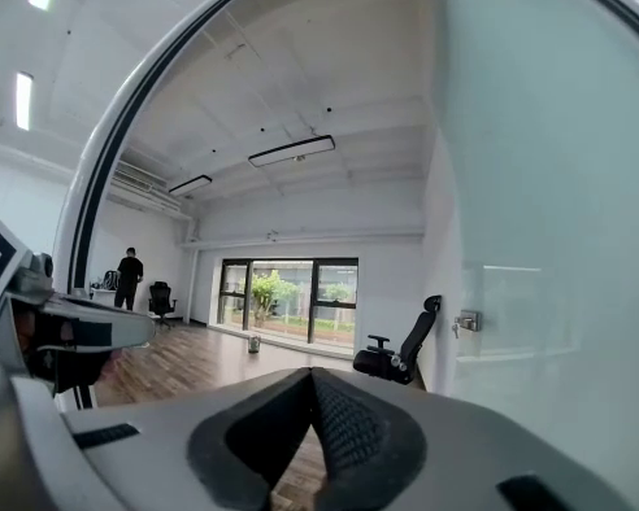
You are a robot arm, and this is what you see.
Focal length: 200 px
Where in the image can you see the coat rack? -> No coat rack in view.
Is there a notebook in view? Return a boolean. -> False
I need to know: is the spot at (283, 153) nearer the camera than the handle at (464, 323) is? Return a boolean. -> False
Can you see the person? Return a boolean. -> True
